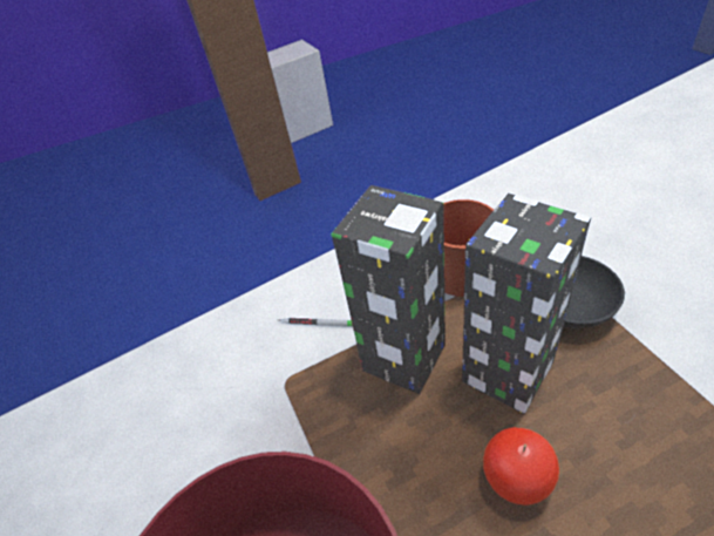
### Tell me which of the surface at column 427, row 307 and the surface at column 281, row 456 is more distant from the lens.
The surface at column 427, row 307 sits farther back.

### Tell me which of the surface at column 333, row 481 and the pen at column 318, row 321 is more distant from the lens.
The pen at column 318, row 321 sits farther back.

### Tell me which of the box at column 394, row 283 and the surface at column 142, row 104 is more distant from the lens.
The surface at column 142, row 104 sits farther back.

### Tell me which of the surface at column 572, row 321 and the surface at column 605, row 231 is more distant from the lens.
The surface at column 605, row 231 sits farther back.

